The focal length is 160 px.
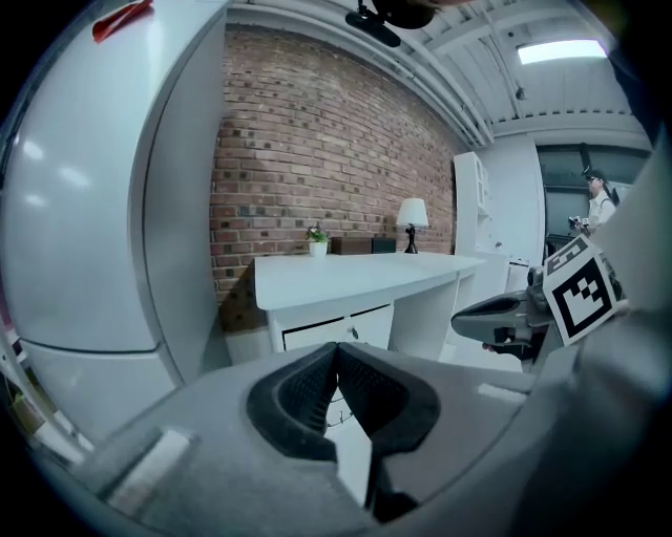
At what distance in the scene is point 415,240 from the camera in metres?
1.328

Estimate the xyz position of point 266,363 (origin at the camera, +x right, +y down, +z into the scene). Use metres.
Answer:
(-0.037, 0.052, 0.074)

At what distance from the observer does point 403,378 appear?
0.060 metres

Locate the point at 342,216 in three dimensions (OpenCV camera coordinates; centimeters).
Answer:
(4.7, -31.1, 93.6)

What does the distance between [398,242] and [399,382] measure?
1281 millimetres

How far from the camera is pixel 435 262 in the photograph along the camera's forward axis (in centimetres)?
64.1

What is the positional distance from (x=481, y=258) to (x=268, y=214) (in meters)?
2.057

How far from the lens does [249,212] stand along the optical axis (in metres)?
0.687

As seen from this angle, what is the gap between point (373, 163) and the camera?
38.58 inches

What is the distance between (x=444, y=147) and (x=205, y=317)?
2634 millimetres

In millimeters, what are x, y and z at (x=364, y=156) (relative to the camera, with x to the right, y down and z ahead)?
(202, -754, 939)

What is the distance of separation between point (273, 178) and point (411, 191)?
1.102m

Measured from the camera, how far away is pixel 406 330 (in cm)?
97.9

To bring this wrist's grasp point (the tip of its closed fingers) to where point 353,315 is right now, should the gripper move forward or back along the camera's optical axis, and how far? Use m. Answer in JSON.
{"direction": "forward", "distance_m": 0.265}

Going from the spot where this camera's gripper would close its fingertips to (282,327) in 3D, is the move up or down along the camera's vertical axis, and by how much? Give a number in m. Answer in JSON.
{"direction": "down", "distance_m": 0.066}

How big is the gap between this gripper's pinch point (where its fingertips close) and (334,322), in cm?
24.2

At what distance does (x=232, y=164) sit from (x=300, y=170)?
34.8 cm

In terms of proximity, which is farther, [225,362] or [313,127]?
[313,127]

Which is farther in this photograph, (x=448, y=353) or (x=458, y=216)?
(x=458, y=216)

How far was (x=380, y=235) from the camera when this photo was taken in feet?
3.640

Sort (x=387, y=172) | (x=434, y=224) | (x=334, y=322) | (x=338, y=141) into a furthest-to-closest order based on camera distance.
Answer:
(x=434, y=224) → (x=387, y=172) → (x=338, y=141) → (x=334, y=322)

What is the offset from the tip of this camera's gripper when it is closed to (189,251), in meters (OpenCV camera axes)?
(-0.412, -0.099, 0.239)

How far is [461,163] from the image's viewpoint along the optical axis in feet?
4.631

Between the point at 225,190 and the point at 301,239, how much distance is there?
45.5 centimetres

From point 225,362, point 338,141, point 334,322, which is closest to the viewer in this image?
point 334,322

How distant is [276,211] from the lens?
2.458ft

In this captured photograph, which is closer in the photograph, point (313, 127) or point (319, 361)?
point (319, 361)
